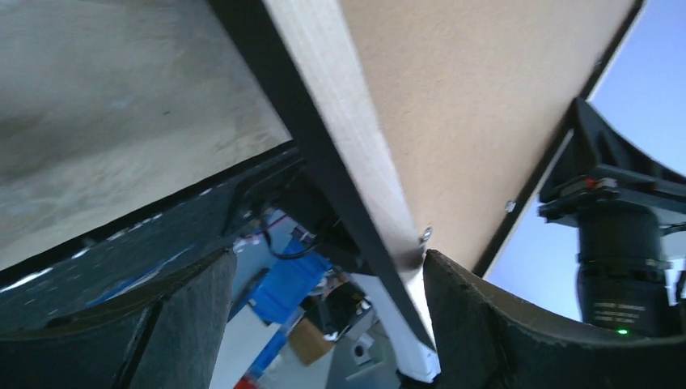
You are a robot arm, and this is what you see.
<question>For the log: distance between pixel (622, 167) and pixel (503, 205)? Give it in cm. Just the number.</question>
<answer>11.4</answer>
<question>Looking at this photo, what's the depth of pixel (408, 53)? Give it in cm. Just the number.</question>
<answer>10.5</answer>
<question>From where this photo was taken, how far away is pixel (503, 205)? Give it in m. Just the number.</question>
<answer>0.265</answer>
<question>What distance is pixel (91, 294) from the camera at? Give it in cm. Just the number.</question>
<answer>20.4</answer>
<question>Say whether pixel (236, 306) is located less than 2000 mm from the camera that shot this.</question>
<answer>Yes.</answer>
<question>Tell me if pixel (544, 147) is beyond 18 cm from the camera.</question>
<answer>Yes.</answer>
